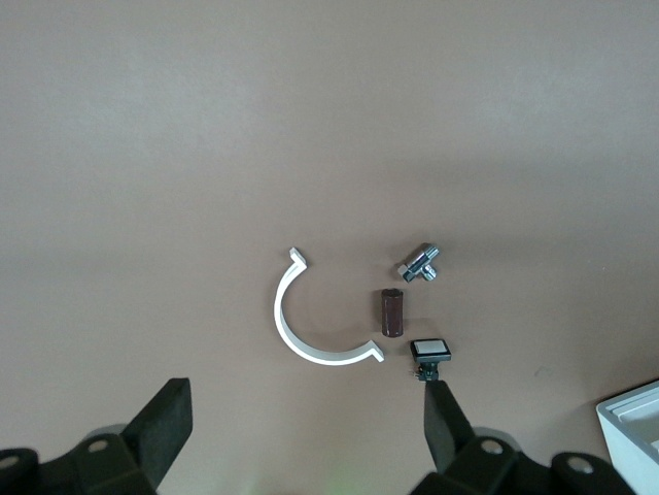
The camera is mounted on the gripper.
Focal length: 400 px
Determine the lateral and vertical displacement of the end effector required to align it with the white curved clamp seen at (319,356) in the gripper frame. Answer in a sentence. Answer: To center the white curved clamp seen at (319,356) on the tool axis, the gripper moves 0.9 centimeters to the left and 11.8 centimeters down.
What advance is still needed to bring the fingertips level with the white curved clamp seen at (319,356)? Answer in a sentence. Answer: The approach depth from the fingertips to the white curved clamp seen at (319,356) is about 38.6 centimeters.
